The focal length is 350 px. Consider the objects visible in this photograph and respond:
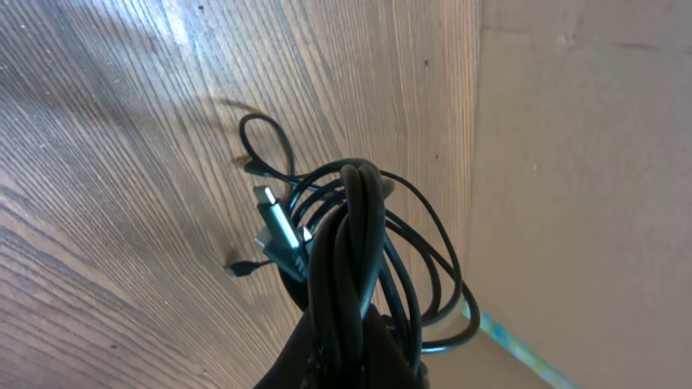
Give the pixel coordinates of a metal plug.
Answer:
[273,220]

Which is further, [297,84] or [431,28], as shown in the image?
[431,28]

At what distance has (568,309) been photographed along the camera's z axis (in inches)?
25.68

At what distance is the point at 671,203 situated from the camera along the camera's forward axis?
41.9 cm

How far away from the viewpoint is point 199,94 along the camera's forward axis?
30.2 centimetres

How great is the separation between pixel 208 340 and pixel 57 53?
1.118ft

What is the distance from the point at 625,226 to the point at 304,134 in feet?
1.49

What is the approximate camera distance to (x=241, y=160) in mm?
354

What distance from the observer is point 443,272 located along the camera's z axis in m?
0.79

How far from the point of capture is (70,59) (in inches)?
9.42

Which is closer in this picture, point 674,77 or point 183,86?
point 183,86

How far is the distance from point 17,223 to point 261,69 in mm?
226

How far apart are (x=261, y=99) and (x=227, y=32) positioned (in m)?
0.07

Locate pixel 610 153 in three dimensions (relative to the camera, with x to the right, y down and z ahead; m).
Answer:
(0.336, -0.053, 0.445)

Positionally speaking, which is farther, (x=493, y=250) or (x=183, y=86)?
(x=493, y=250)

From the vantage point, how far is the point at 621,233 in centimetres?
49.0

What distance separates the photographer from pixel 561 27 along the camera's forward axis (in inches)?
16.27

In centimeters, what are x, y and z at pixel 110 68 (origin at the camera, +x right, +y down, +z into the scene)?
(-17.4, -9.3, 25.6)
